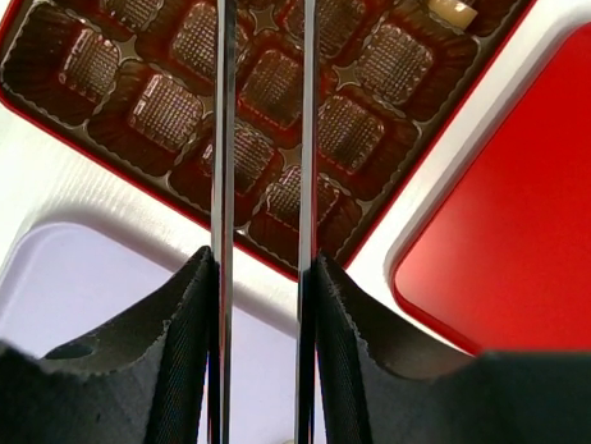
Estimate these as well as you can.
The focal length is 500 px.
With col = 1 - int(2 * x / width), which index would the box at x=72, y=60 get, column 0 or column 1?
[A] column 0 [B] column 1
[B]
Suppose the picture is rotated 270 degrees clockwise. Is the box at x=72, y=60 then in the top or bottom half?
[A] bottom [B] top
[A]
